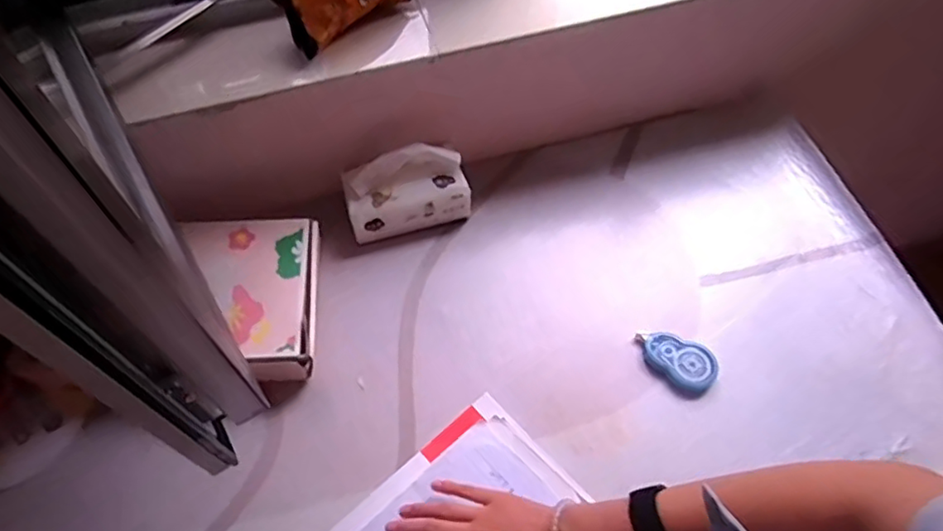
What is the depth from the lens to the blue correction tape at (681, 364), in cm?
69.1
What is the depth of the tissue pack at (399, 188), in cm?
77.1
